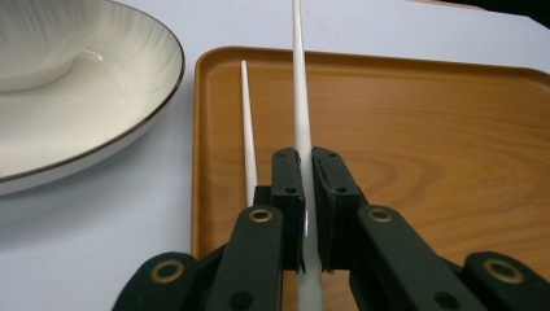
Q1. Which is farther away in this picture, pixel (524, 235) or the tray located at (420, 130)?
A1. the tray located at (420, 130)

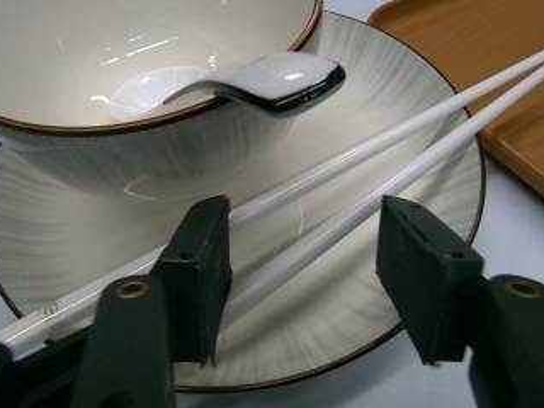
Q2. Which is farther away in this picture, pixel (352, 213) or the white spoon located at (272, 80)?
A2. pixel (352, 213)

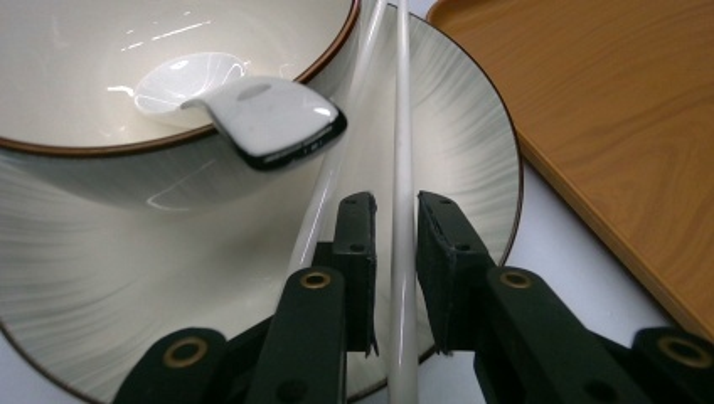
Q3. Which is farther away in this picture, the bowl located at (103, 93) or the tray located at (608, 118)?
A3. the tray

